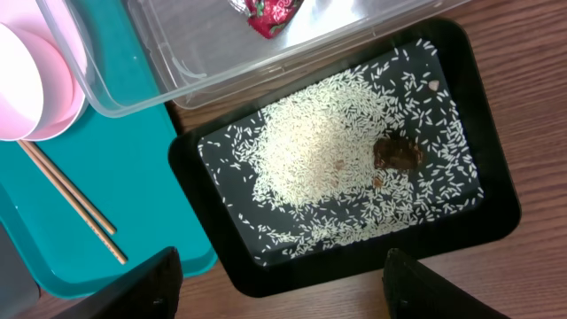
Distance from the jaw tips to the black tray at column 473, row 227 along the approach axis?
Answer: 14.1 cm in the pointing direction.
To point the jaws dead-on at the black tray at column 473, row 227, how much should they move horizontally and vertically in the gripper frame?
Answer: The alignment correction needed for the black tray at column 473, row 227 in the gripper frame is 17.5 cm to the right and 9.5 cm down.
